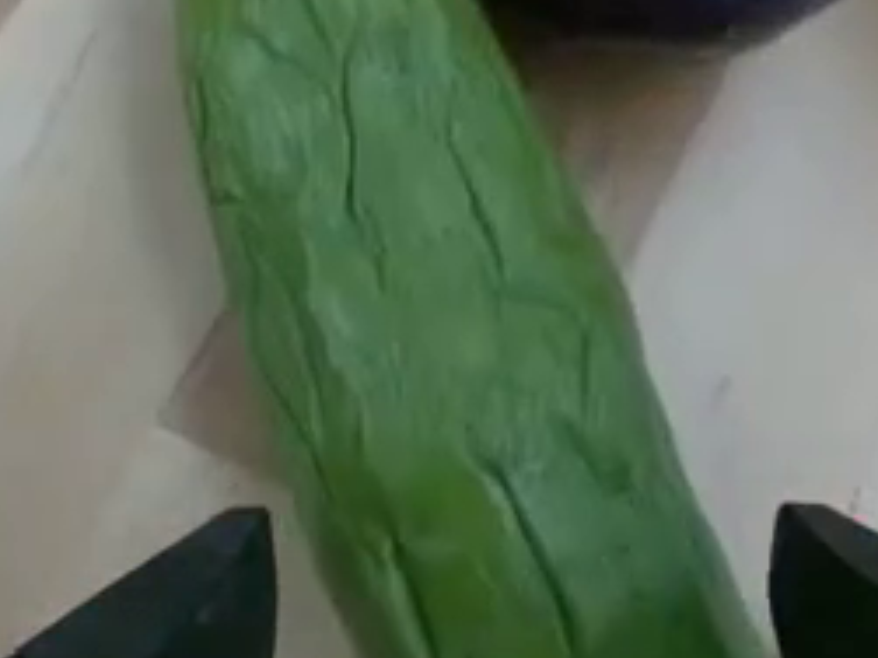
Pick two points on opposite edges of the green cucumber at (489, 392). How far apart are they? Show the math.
Physical size ≈ 4.0 cm
Endpoints: (288, 475), (634, 333)
Size in pixels = √((634 - 288)² + (475 - 333)²) = 374 px
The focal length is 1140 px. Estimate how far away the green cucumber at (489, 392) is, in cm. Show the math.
Distance = focal length × physical size / size in pixels = 1140 × 4.0 / 374 = 12.2 cm
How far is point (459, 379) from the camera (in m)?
0.116
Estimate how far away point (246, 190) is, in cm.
12.3
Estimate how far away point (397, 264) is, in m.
0.117
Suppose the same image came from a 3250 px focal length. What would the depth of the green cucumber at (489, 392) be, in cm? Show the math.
Distance = focal length × physical size / size in pixels = 3250 × 4.0 / 374 = 34.8 cm
